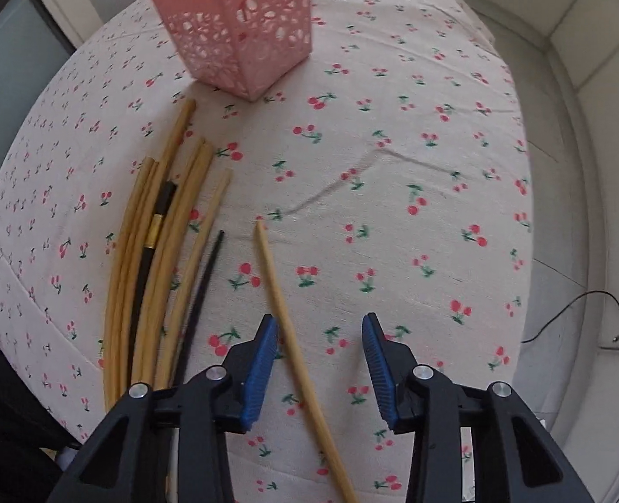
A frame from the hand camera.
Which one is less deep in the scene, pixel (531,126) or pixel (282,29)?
pixel (282,29)
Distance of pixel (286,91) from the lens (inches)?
6.2 inches
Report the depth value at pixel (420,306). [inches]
5.1 inches
